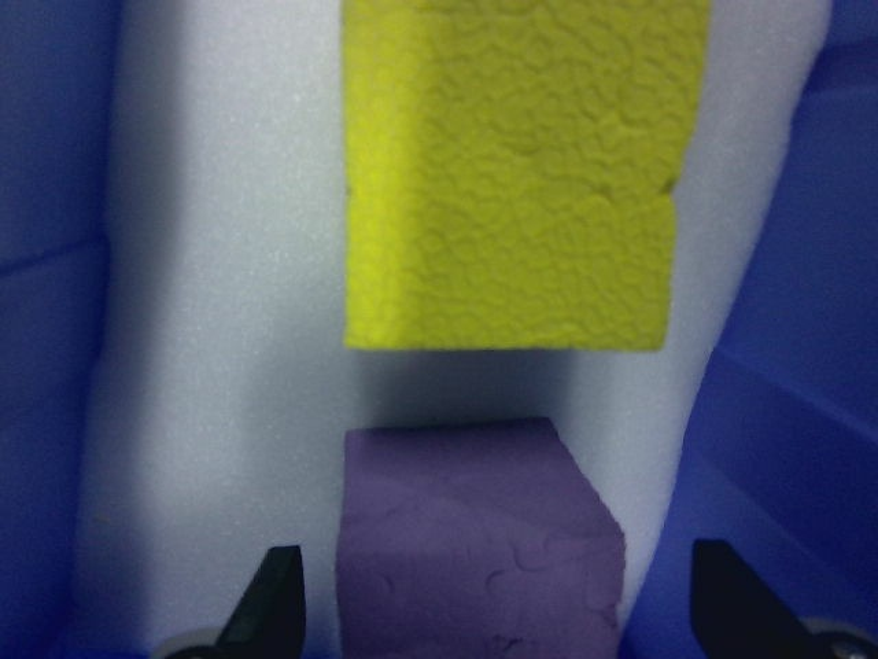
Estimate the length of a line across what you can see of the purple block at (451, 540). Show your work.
Physical span ≈ 5.6 cm
Edges: (339, 540), (623, 540)
Span in the image = 623 - 339 = 284 px
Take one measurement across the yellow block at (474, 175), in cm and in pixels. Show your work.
Physical span ≈ 5.4 cm
Edges: (347, 175), (679, 175)
Span in the image = 679 - 347 = 332 px
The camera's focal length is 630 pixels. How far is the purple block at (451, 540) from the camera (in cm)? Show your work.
Distance = focal length * physical span / span in the image = 630 * 5.6 / 284 = 12.4 cm
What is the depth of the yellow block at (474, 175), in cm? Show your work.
Distance = focal length * physical span / span in the image = 630 * 5.4 / 332 = 10.2 cm
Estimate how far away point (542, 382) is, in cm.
18.0
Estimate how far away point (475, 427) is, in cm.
17.6
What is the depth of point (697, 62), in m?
0.101
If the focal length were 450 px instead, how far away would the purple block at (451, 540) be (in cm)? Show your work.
Distance = focal length * physical span / span in the image = 450 * 5.6 / 284 = 8.9 cm
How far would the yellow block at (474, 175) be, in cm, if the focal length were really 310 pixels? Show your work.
Distance = focal length * physical span / span in the image = 310 * 5.4 / 332 = 5.0 cm
